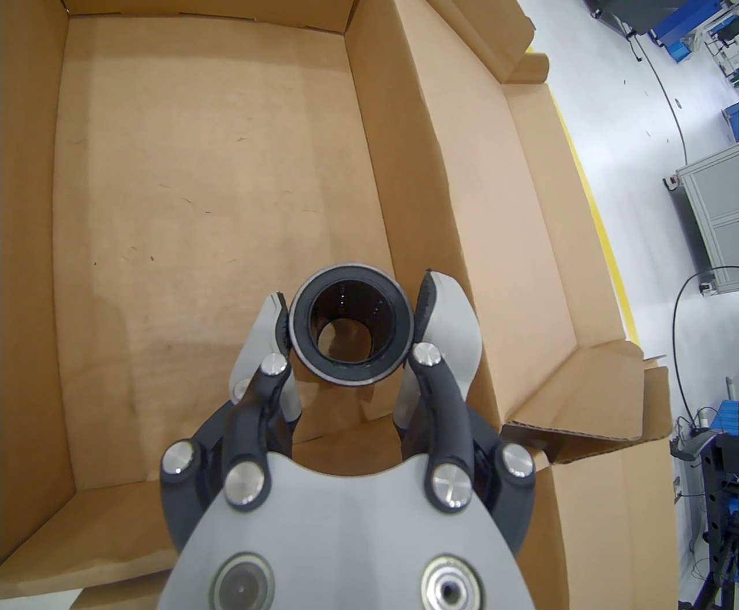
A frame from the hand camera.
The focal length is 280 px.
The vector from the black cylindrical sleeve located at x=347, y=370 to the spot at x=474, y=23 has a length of 0.32 m.
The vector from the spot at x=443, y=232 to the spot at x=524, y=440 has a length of 0.12 m.
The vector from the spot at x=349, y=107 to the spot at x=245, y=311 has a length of 0.18 m.
